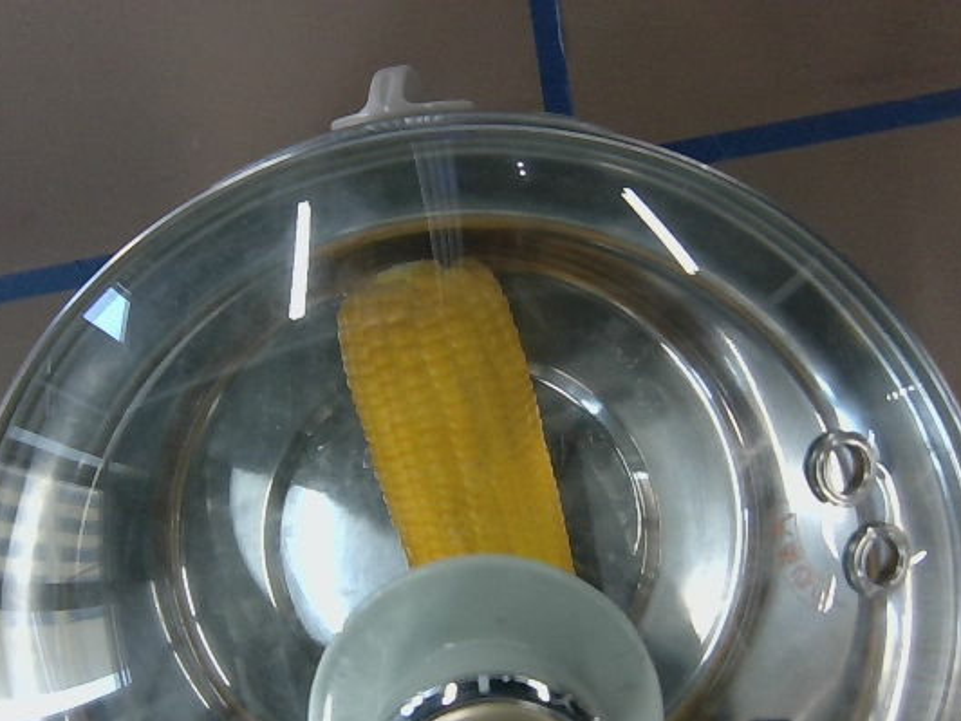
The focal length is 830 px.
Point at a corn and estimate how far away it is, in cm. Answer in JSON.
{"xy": [434, 360], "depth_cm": 22.6}
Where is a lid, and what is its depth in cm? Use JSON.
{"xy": [177, 532], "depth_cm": 24.9}
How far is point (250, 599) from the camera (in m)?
0.282
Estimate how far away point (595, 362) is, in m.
0.277
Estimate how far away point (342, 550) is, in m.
0.297
